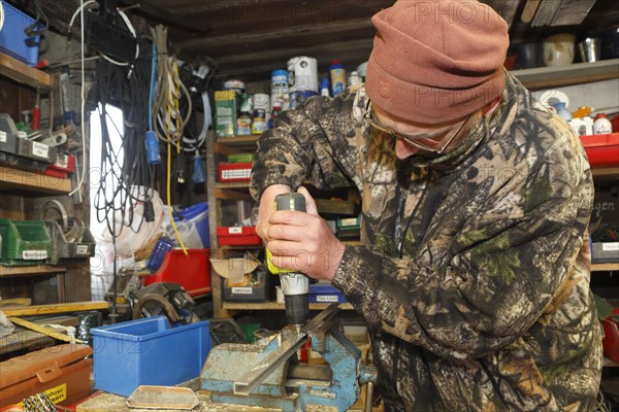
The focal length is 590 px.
How far is the blue plastic toolbox at (148, 353) from where the picture was taken, in cm?
109.6
How far is the red plastic storage box at (185, 271) from where the picture was taken, in cm?
181.2
How far is the safety glasses at (416, 141) from where the picture was taken, in cm?
87.8
